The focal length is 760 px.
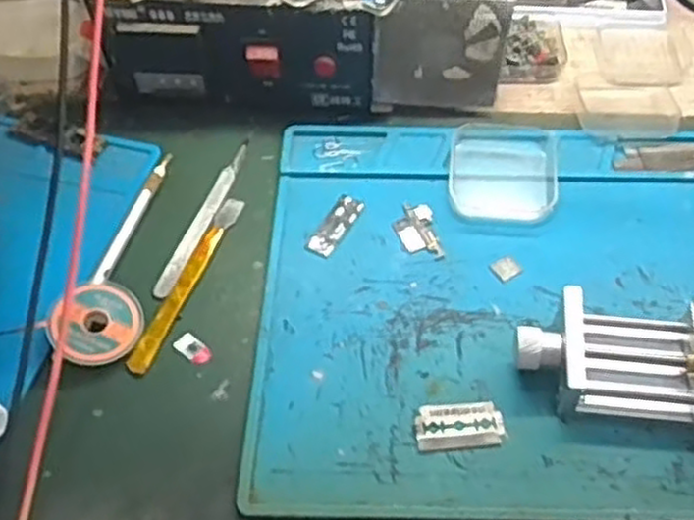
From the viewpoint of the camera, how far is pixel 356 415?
1.212ft

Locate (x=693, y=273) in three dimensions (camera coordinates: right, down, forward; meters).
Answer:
(0.190, 0.007, 0.406)

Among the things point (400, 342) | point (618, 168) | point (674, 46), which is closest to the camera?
point (400, 342)

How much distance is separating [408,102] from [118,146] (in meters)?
0.184

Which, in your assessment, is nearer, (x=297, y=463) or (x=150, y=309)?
(x=297, y=463)

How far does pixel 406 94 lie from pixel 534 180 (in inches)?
3.94

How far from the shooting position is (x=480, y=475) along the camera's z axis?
1.148 ft

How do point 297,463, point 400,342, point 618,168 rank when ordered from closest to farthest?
1. point 297,463
2. point 400,342
3. point 618,168

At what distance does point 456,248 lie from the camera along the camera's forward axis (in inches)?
16.71

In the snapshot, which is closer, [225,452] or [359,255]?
[225,452]

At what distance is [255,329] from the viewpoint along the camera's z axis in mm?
400

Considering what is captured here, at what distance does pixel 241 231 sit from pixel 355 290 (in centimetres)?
7.8

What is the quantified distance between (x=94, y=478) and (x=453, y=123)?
0.296 m

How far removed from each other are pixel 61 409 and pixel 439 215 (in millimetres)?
224

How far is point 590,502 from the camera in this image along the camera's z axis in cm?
33.9

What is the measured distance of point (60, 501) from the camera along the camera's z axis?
0.350 m

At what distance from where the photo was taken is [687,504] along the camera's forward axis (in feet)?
1.103

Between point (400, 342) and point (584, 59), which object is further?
point (584, 59)

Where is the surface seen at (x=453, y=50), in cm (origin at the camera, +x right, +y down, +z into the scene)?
(6.4, -12.7, 45.9)

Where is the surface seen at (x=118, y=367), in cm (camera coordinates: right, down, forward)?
(-11.5, 5.4, 39.0)

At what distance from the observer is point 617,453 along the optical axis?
352 millimetres

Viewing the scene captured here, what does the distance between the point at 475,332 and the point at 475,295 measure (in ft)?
0.076

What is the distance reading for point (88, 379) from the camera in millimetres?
385
